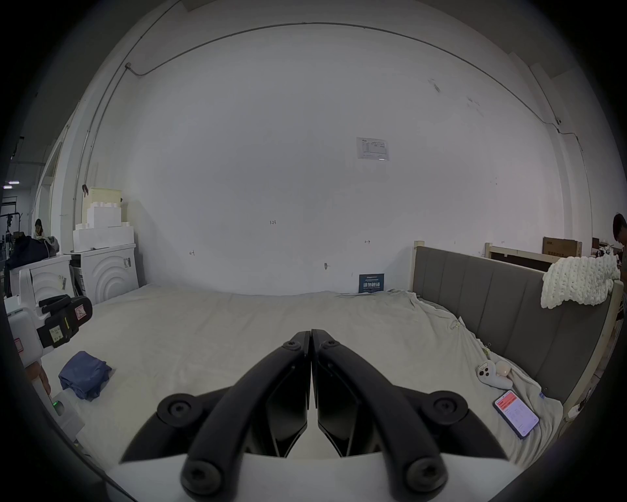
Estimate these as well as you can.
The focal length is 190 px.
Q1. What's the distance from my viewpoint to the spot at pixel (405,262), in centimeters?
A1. 120.7 cm.

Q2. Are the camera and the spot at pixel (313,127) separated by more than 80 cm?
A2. Yes.

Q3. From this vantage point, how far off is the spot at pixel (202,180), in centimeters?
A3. 113.7 cm.

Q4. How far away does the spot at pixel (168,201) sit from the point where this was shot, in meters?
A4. 1.151 m.

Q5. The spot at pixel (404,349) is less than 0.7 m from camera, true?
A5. Yes.

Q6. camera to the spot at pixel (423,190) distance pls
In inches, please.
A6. 45.2 in.

